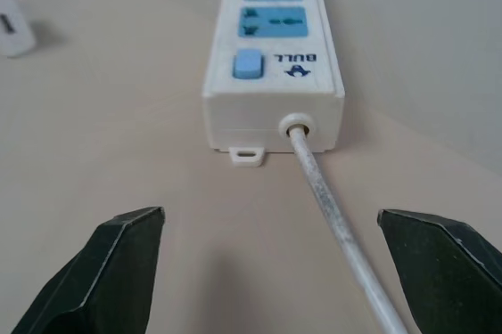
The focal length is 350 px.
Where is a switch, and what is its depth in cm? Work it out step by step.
Position in the image: (248, 61)
Edge pixels: (234, 64), (262, 64)
Apparent size = 262 − 234 = 28 px
Physical size ≈ 1.2 cm
Depth = focal length × physical size ÷ apparent size = 350 × 1.2 ÷ 28 = 15.0 cm
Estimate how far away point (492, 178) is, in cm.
14.7
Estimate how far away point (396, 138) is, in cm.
16.1
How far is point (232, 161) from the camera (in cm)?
15.4
